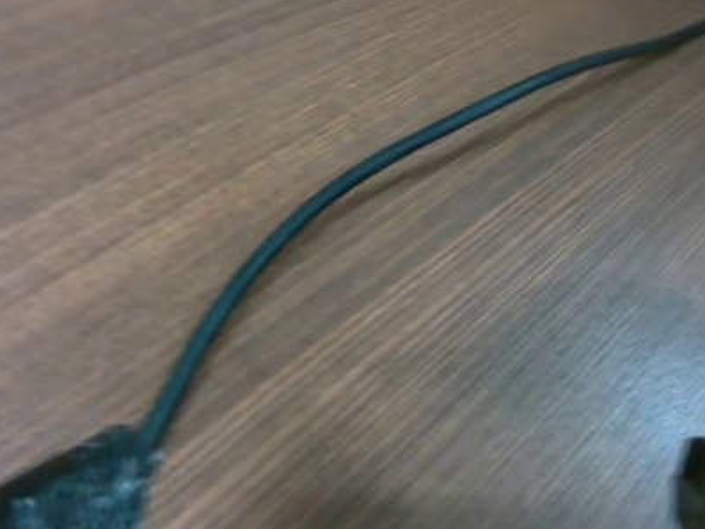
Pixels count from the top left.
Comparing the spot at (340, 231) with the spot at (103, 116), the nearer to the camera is the spot at (340, 231).
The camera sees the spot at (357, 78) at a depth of 23.0 cm.
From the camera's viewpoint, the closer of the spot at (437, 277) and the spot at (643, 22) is the spot at (437, 277).
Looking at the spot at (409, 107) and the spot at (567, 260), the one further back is the spot at (409, 107).
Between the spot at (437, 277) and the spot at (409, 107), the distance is 7.9 cm.
